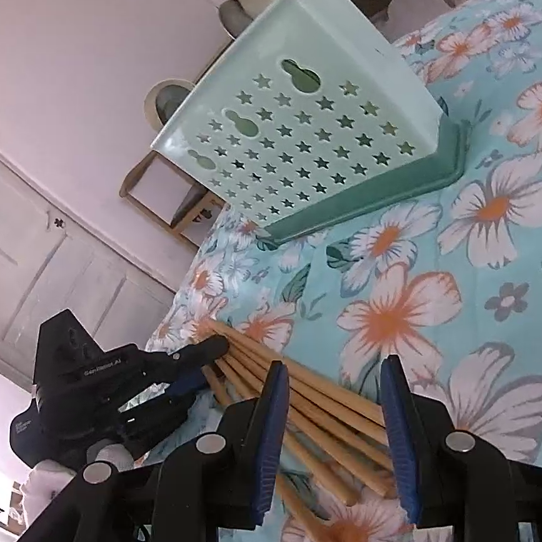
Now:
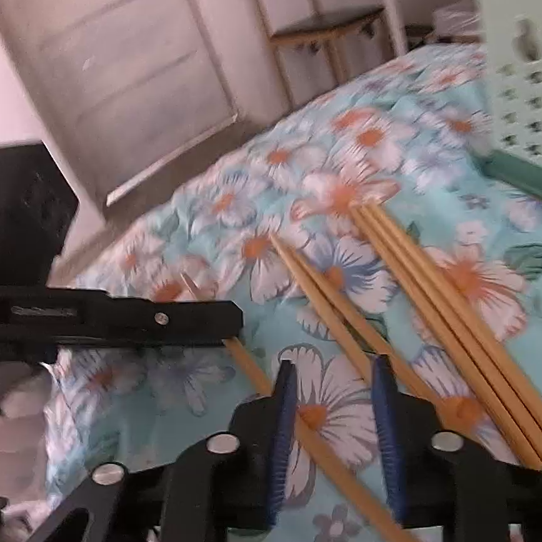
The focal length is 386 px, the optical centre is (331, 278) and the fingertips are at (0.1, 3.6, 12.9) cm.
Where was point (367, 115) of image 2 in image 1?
[200, 264]
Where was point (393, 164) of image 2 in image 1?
[219, 286]
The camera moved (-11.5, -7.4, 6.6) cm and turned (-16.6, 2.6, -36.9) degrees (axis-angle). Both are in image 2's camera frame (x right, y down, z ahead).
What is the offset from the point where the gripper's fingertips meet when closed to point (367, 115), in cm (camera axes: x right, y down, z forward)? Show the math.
In image 1: (200, 264)
Lens distortion: large, but it has little effect on this depth
Without the rotation = (200, 264) rotated by (16.6, -2.6, 36.9) degrees = (245, 62)
Shift in x = 245 - 367 = -122 px
Pixels from centre = 245 - 331 = -86 px
Depth = (focal length * move right - pixels from centre * move ahead) / shift = (386 * (-11.5) - (-86) * 6.6) / (-122) = (-4439 - (-567.6)) / (-122) = -3871.4 / (-122) = 31.7 cm
Right of the camera ≈ 3.2 cm
Down from the camera ≈ -14.2 cm
From the fingertips = (right, down, depth) - fingertips = (3.2, -14.2, 31.7) - (0.1, 3.6, 12.9) = (3.1, -17.8, 18.8) cm
Between the fingers? no
